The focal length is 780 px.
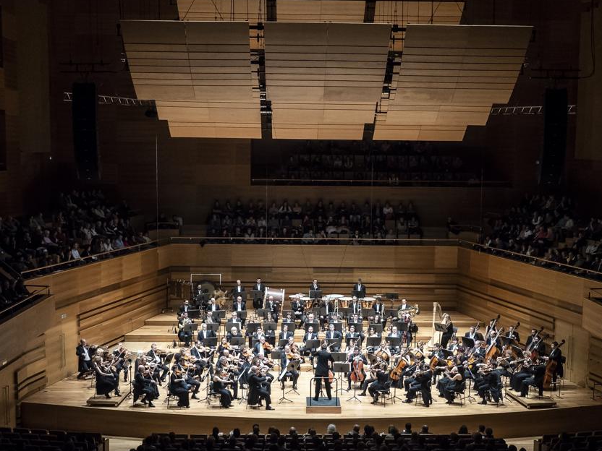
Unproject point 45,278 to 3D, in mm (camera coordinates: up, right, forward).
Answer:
(-988, -4734, 14525)

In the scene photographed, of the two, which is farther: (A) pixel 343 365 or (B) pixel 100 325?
(B) pixel 100 325

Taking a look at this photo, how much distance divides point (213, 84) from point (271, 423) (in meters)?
7.99

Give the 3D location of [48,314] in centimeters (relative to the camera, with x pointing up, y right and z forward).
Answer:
(-156, -440, 1364)

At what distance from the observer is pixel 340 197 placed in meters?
21.0

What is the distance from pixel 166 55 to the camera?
16.4m

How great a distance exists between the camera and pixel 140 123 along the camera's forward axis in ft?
67.8

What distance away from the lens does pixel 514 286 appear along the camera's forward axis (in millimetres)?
17201

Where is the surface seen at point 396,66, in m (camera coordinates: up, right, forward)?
(3.67, 2.20, 18.04)

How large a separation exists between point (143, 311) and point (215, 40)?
6.63 m

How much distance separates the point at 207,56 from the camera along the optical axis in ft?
53.6

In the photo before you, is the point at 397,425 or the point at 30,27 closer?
the point at 397,425

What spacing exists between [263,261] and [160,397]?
6524 mm

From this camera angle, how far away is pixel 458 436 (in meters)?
10.7

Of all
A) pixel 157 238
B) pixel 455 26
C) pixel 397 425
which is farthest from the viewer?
pixel 157 238

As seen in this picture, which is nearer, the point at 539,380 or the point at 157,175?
the point at 539,380

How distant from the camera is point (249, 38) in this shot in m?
16.7

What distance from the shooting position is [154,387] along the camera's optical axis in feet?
42.7

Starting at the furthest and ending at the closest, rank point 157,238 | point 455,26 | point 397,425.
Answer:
point 157,238, point 455,26, point 397,425

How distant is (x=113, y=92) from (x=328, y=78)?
21.3 feet

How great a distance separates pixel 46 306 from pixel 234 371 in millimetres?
3439

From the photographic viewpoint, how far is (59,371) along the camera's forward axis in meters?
15.0

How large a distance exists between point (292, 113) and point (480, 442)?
1029 cm
